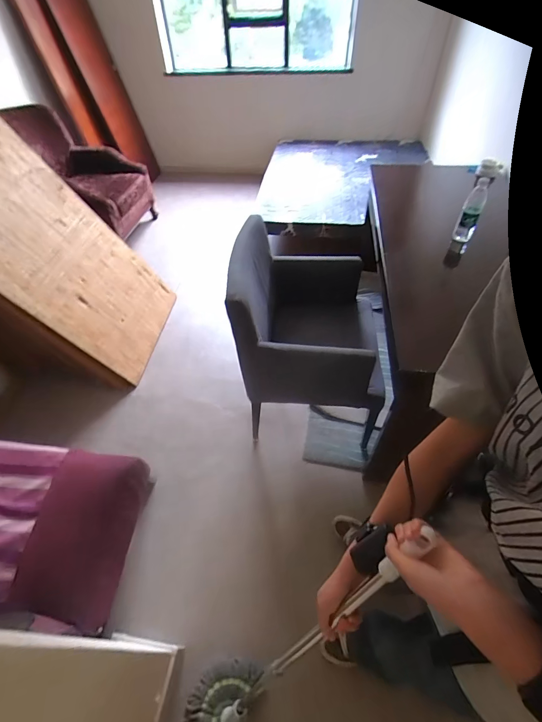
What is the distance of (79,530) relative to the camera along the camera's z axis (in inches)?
39.57

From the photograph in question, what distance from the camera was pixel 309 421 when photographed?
1.587m

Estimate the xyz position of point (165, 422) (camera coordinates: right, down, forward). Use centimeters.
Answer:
(-49.6, 28.8, 155.8)

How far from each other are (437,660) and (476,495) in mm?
261

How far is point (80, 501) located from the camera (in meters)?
1.009

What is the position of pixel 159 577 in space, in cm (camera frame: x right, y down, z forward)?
(-40.3, 78.4, 120.3)

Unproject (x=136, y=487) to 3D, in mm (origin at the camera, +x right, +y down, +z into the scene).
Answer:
(-454, 426, 1122)

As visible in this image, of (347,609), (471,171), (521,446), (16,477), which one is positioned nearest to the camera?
(521,446)

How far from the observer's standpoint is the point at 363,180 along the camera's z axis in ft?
8.214

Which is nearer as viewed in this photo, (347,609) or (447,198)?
(347,609)

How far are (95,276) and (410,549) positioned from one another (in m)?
1.868

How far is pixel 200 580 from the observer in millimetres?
1253

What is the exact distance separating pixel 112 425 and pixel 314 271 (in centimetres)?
112.0

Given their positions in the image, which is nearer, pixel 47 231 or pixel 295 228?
pixel 47 231

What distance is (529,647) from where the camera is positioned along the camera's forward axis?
283 mm

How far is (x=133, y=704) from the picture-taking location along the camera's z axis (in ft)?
2.800

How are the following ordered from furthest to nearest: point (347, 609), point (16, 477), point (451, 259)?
point (451, 259)
point (16, 477)
point (347, 609)

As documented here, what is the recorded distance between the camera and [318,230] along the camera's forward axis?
86.61 inches

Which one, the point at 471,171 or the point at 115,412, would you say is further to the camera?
the point at 471,171

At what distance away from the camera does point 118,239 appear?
1901mm

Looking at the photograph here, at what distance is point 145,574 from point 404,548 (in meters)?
1.140

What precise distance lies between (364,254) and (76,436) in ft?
6.579

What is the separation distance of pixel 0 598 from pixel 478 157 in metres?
3.232
